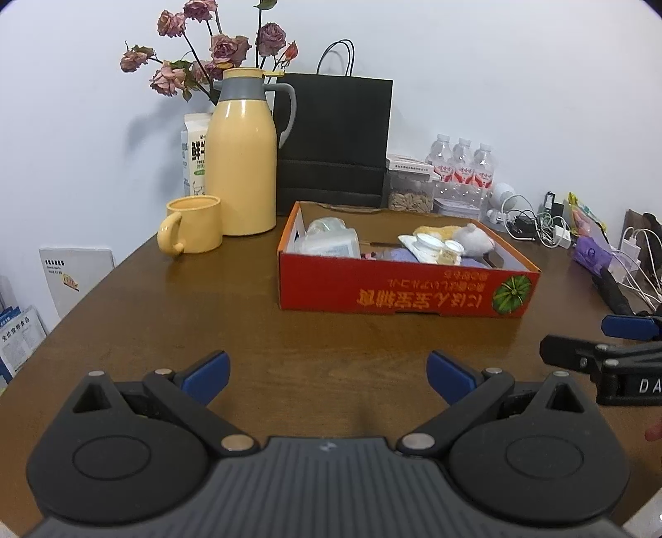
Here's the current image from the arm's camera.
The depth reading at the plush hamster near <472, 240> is 42.1 cm.
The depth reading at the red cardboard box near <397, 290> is 33.4 cm.
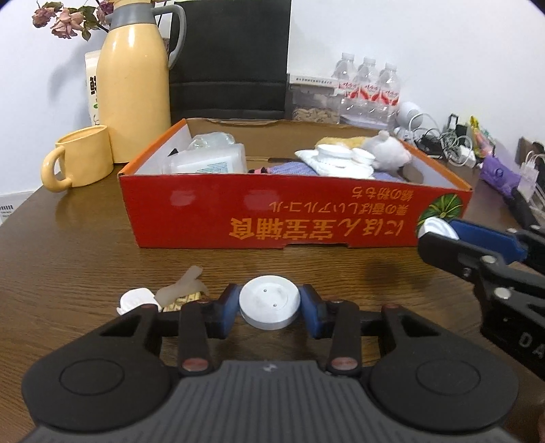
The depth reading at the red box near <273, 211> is 19.2 cm.
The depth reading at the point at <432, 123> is 61.5 cm.
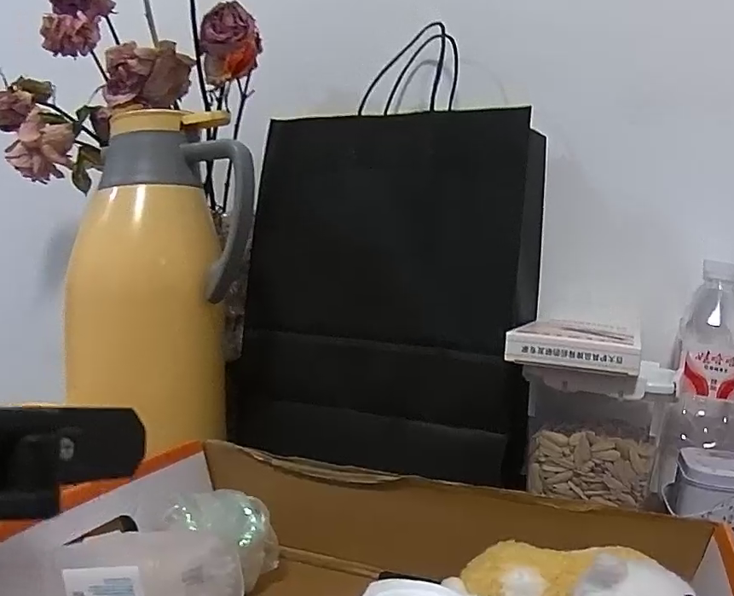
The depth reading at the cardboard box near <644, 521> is 29.3 cm.
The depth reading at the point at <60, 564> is 27.0 cm.
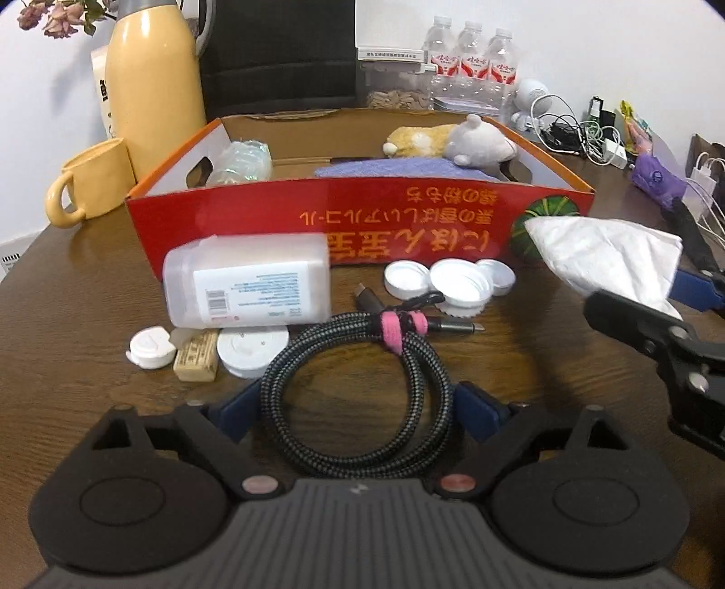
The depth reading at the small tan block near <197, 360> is 15.8 cm.
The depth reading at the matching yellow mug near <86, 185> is 28.6 cm.
